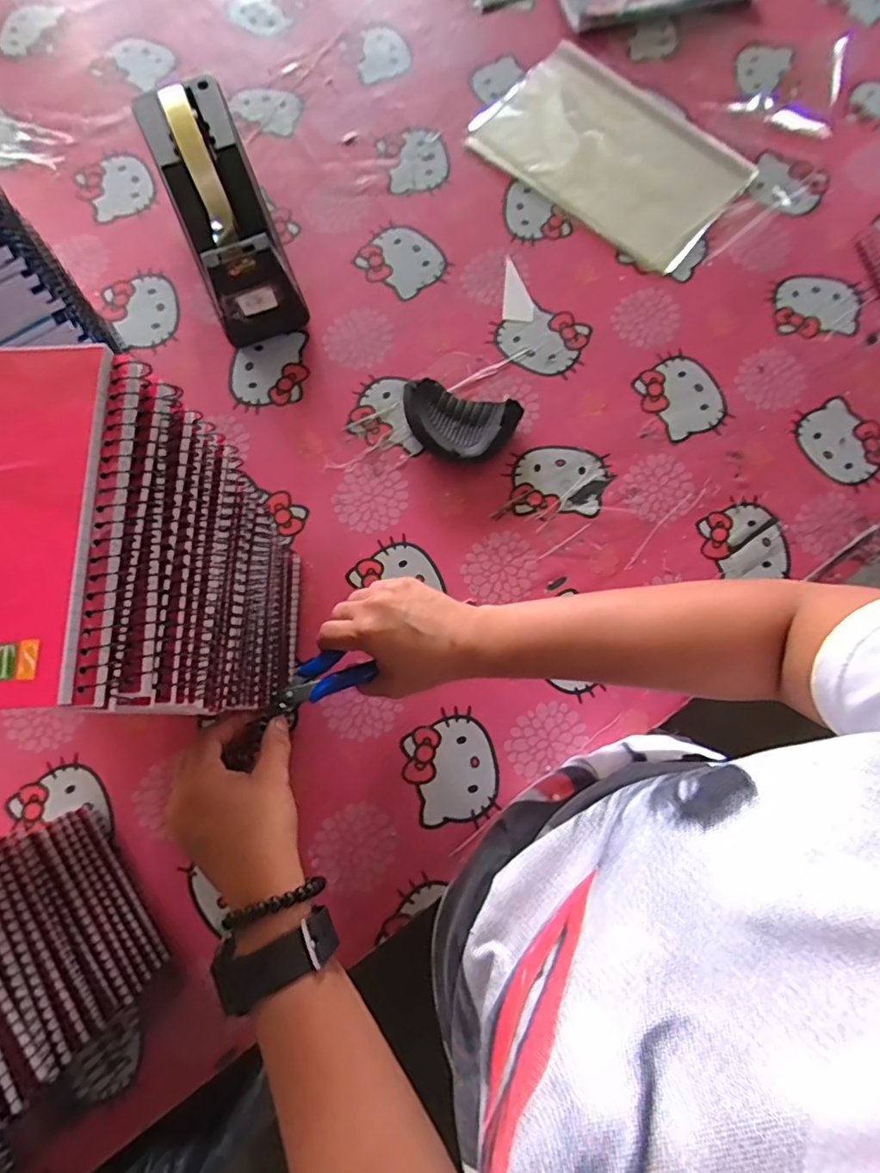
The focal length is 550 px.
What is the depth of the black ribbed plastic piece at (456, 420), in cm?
49.7
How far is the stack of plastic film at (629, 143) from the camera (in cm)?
57.5
